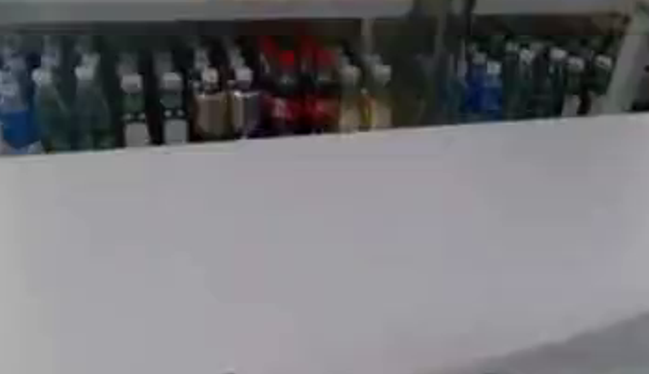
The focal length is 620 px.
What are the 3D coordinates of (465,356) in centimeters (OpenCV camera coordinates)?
(6.6, 7.9, 28.1)

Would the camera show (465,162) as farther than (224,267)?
Yes

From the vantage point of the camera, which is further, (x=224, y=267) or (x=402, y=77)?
(x=402, y=77)

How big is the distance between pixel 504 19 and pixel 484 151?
1143mm

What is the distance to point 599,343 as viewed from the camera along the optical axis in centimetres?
29.3

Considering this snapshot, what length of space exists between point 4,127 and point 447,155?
940 mm

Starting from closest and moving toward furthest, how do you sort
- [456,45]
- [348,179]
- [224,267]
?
[224,267]
[348,179]
[456,45]

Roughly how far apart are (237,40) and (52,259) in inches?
43.88

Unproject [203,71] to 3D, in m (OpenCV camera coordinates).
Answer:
(-0.237, -0.224, 1.227)

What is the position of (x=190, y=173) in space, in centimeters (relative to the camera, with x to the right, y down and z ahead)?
(-9.0, -0.8, 41.7)

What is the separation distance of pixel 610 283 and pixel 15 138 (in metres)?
1.086

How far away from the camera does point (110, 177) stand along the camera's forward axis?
405 millimetres

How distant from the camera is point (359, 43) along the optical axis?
4.590ft

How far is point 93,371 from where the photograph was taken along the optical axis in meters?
0.259

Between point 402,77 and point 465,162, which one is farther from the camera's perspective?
point 402,77

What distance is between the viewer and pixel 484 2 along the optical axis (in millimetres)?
1277

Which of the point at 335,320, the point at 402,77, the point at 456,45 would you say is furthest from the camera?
the point at 402,77

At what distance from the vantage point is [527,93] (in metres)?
1.418

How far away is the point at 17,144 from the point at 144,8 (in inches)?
13.63

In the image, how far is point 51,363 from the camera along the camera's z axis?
0.262 metres

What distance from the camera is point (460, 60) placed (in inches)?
47.34

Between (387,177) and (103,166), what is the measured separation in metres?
0.194

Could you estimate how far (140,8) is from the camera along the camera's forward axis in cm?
108.8
